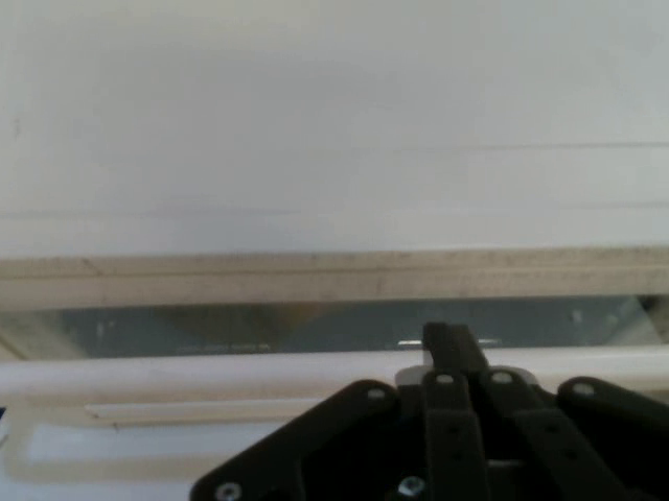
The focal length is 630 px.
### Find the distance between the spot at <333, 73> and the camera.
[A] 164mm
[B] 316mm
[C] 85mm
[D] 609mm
B

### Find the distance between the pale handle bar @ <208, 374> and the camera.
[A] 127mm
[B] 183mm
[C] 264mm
C

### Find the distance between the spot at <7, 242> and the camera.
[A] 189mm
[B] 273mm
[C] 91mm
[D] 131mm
B

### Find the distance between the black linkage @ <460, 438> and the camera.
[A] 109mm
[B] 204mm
A

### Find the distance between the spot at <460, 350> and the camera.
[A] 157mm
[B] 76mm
A

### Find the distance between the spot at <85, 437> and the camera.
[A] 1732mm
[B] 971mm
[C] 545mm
C

